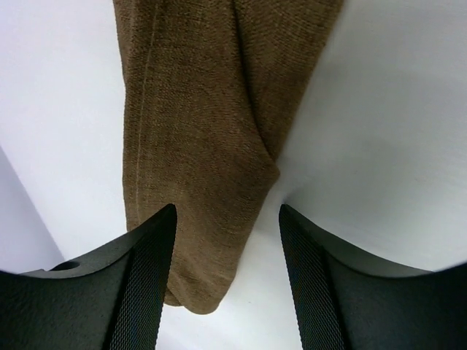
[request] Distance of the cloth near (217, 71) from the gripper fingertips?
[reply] around 70 mm
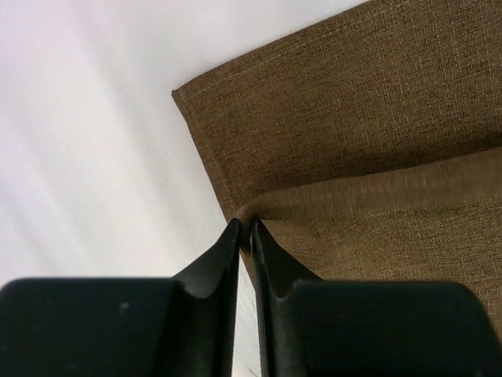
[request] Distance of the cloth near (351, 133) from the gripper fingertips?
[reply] around 69 mm
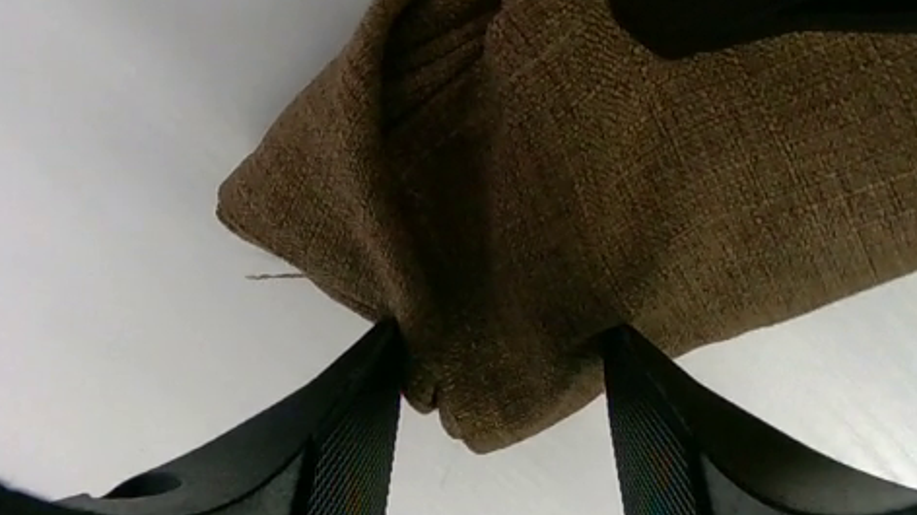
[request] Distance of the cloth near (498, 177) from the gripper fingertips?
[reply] around 36 mm
